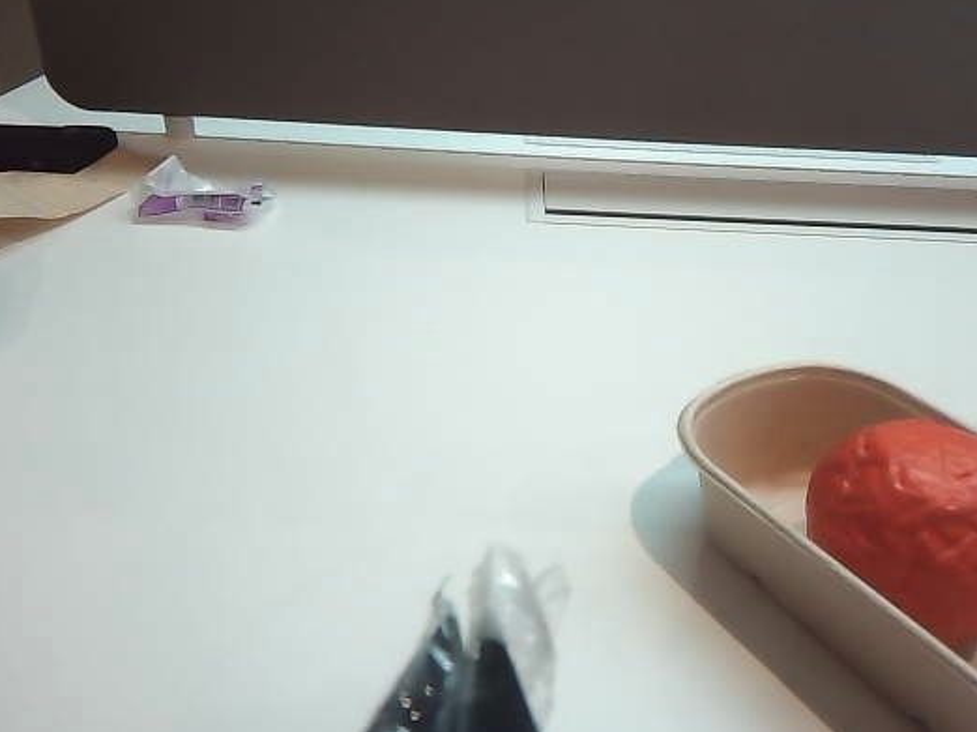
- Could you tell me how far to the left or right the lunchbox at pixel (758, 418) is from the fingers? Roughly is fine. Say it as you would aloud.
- right by ten centimetres
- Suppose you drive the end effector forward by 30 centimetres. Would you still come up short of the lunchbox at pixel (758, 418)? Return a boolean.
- false
